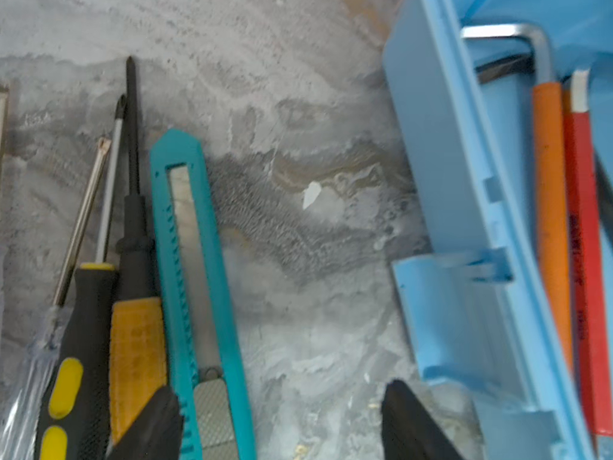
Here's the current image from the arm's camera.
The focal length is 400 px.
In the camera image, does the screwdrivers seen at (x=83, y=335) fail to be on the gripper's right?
yes
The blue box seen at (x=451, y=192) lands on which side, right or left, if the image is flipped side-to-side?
left
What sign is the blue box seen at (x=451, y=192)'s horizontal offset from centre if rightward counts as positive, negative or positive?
positive
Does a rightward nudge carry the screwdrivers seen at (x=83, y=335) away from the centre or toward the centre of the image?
toward the centre
